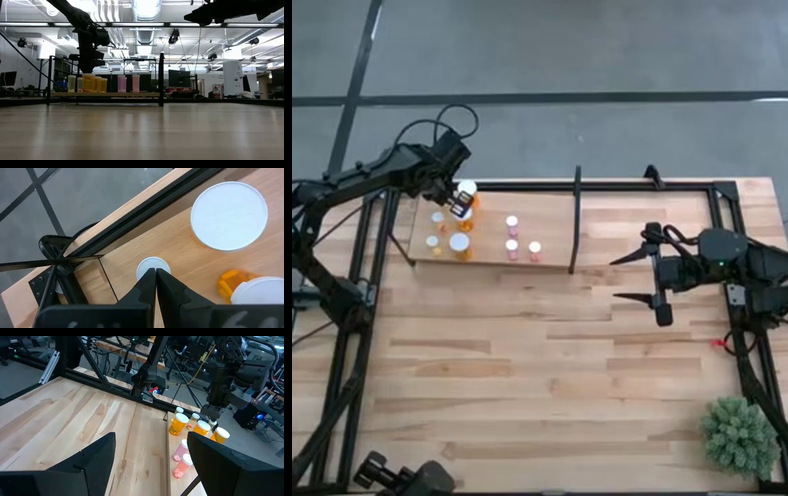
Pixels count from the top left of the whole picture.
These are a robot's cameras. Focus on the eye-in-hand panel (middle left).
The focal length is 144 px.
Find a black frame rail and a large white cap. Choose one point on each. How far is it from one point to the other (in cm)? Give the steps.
Black frame rail: at (146, 217), depth ≈ 20.6 cm
Large white cap: at (228, 214), depth ≈ 9.5 cm
Difference in the image plane ≈ 5.7 cm
Depth difference = 20.6 - 9.5 = 11.1 cm
Distance = √(difference in the image plane² + depth difference²) = √(5.7² + 11.1²) = 12.5 cm
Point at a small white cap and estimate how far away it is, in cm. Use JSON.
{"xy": [150, 263], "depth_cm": 12.4}
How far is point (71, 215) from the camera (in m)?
1.251
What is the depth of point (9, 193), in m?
1.458
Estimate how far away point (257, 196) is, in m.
0.091
